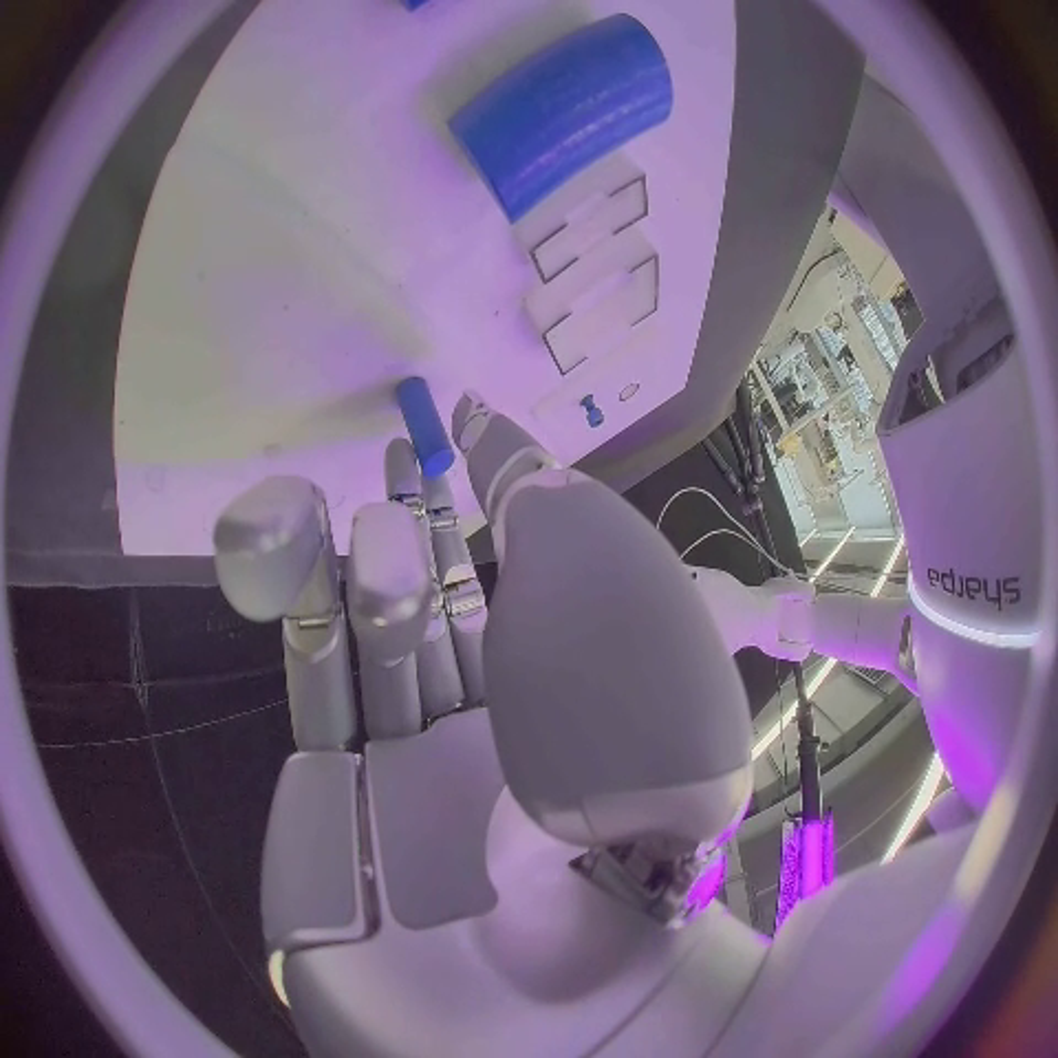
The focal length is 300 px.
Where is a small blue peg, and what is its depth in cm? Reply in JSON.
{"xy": [424, 426], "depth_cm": 12.7}
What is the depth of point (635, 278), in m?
0.12
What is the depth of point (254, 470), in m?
0.12
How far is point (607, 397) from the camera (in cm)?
25.0
